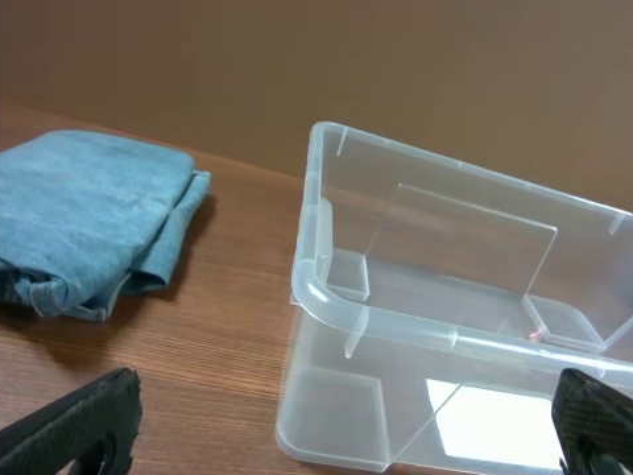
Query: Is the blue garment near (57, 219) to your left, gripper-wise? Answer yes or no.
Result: Yes.
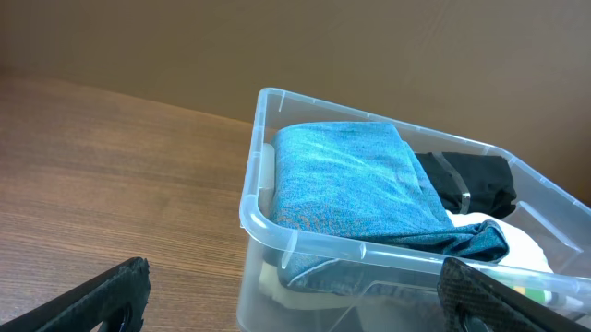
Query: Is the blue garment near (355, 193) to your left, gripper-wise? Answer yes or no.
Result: No.
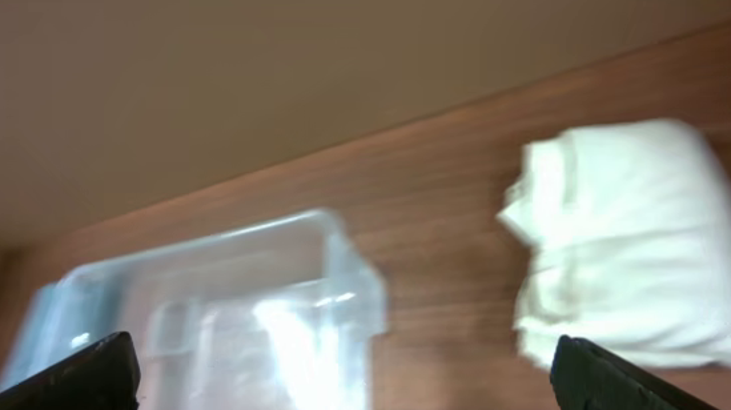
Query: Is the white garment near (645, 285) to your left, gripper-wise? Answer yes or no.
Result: No.
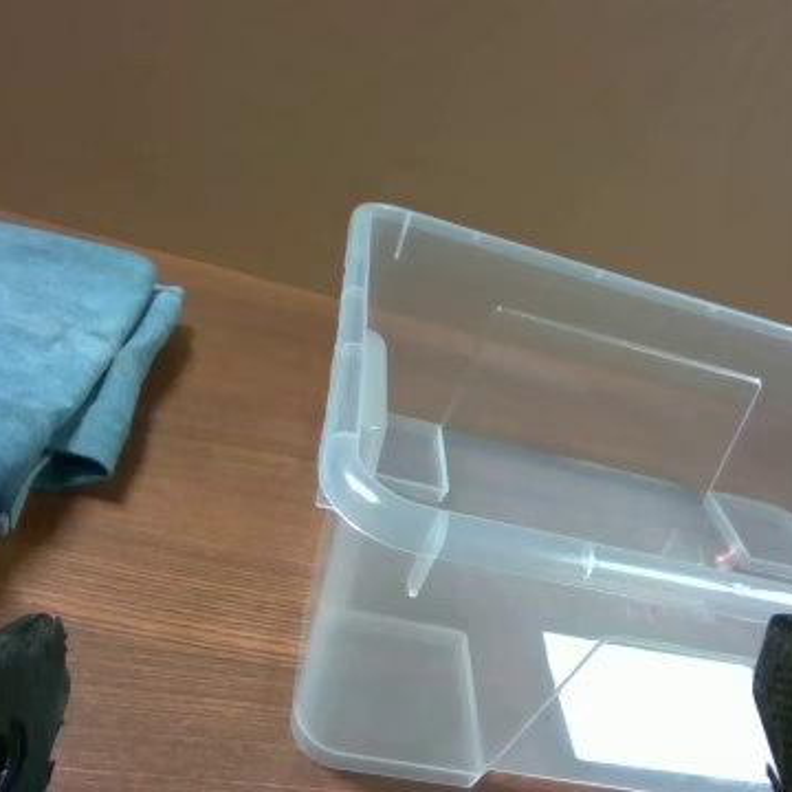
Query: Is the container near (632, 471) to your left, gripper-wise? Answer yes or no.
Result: No.
